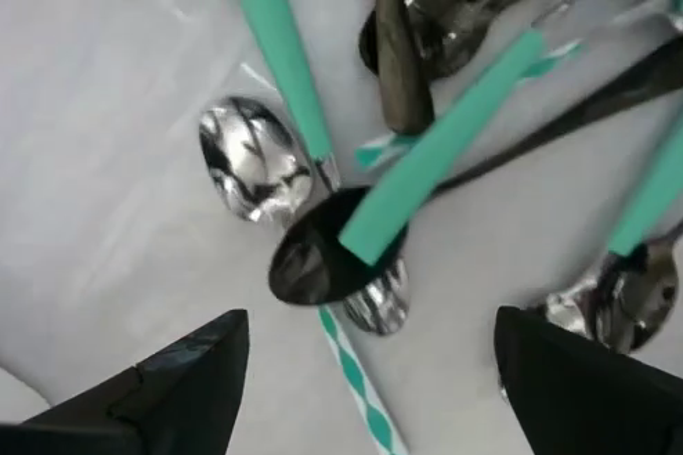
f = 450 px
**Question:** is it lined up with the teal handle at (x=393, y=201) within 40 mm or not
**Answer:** Yes.

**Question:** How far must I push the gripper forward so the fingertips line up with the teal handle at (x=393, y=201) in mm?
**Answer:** 81 mm.

